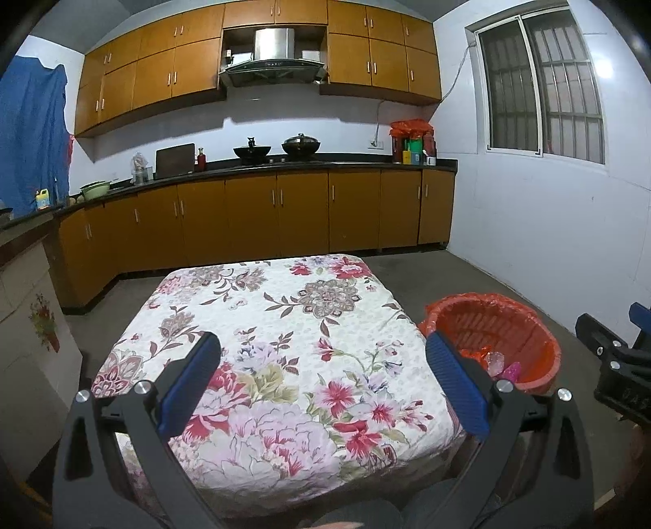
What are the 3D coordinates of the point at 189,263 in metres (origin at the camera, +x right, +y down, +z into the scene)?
(-1.064, -0.021, 1.785)

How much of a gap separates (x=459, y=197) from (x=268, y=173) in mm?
1635

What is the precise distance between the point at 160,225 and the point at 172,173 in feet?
2.092

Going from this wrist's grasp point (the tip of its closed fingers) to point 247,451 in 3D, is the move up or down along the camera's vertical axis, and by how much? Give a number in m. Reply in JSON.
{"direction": "down", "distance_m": 0.163}

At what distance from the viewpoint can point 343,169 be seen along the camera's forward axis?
5.805ft

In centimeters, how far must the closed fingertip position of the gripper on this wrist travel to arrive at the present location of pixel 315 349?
25.4

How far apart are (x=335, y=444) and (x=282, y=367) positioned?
14.1 centimetres

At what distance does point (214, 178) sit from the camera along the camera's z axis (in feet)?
5.266

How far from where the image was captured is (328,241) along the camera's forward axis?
6.425ft

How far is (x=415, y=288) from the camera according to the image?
1586 mm

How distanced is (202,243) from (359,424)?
1832 millimetres

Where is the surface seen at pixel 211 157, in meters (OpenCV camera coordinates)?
(-1.045, -1.004, 2.003)

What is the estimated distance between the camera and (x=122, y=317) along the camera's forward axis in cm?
121.4

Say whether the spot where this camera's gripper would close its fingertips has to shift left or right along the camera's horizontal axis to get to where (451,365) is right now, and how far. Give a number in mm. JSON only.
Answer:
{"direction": "right", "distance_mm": 52}

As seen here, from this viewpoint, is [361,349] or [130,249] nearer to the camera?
[361,349]

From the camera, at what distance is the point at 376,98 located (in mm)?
2061

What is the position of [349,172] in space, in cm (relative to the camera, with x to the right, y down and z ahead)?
(19.1, -70.2, 178.5)

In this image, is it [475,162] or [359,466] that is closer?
[359,466]

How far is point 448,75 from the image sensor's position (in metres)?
1.604

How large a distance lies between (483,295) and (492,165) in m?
1.601

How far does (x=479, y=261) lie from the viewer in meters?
1.802

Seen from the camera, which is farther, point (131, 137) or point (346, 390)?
point (131, 137)

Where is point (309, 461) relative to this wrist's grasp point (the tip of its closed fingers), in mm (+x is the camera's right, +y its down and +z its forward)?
(-15, 166, 67)

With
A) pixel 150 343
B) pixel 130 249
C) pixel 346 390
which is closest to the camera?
pixel 346 390

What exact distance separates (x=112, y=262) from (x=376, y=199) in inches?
90.51

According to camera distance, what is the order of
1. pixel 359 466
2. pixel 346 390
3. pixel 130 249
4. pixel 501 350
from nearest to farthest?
pixel 359 466, pixel 346 390, pixel 501 350, pixel 130 249

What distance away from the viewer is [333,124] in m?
2.118
